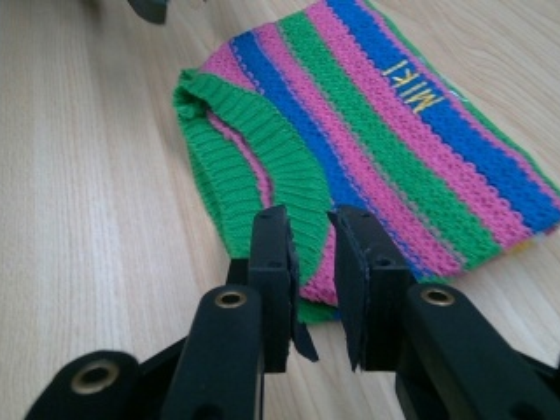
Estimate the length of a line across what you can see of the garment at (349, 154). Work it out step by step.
True size ~ 12.8 cm
Edge pixels: (210, 216), (468, 102)
Size in pixels = sqrt((468 - 210)**2 + (216 - 102)**2) = 282 px
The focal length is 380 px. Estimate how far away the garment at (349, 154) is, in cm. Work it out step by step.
Depth = focal length * true size / size in pixels = 380 * 12.8 / 282 = 17.2 cm
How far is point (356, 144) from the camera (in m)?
0.17
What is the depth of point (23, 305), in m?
0.15
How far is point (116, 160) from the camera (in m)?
0.19
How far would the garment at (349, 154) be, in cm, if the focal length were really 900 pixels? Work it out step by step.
Depth = focal length * true size / size in pixels = 900 * 12.8 / 282 = 40.9 cm
